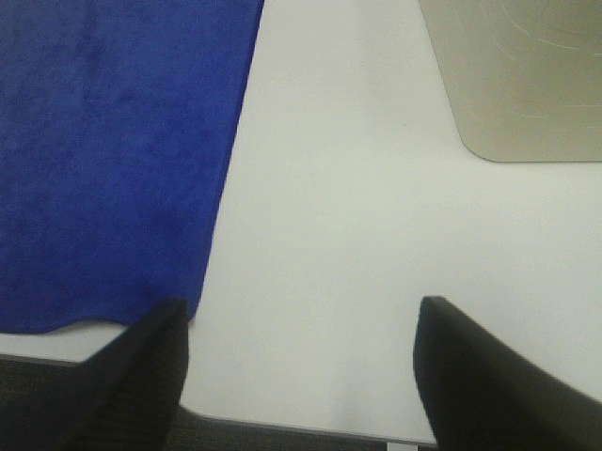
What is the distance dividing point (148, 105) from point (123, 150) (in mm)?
57

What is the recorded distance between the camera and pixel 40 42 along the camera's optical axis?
49.2 centimetres

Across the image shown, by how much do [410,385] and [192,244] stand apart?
191mm

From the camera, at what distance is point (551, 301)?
0.355m

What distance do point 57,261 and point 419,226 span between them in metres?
0.284

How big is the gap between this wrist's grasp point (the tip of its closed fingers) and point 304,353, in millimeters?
221

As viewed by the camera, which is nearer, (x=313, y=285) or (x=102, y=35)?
(x=313, y=285)

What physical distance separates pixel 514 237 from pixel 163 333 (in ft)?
1.150

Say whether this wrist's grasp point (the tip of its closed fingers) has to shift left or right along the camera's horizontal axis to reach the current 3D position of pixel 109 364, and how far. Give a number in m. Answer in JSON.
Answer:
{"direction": "left", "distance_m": 0.034}

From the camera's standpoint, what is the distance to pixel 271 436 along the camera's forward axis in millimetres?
306

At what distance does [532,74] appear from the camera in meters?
0.339

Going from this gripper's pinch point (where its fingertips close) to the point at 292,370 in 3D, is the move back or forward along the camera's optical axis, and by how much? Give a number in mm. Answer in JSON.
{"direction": "forward", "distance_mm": 203}

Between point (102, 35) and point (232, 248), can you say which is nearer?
point (232, 248)

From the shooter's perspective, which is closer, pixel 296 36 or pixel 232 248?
pixel 232 248

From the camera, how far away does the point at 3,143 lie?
0.420 m

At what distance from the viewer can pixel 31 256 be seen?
1.187 feet

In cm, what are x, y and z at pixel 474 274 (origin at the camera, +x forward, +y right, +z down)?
(36.5, 13.4, 5.1)

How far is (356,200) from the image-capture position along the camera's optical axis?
401 millimetres

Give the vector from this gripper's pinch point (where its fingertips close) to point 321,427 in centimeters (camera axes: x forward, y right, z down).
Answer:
(18.4, 1.3, 10.9)

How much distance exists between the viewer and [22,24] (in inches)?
19.94

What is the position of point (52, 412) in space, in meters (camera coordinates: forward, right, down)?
(0.069, -0.036, 0.030)

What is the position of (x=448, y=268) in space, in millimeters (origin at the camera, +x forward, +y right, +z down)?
(368, 115, 46)

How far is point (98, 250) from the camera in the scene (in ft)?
1.202

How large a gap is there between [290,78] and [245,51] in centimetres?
5.9

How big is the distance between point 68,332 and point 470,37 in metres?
0.388
